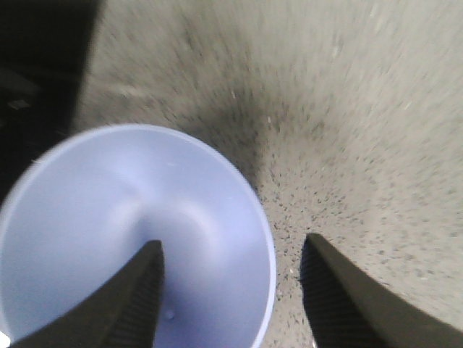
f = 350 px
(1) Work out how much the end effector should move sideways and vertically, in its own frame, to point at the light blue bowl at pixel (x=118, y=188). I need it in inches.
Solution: Left: 3.0 in / down: 0.9 in.
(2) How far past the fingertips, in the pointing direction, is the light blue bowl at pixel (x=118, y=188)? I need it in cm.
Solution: Around 11.6 cm.
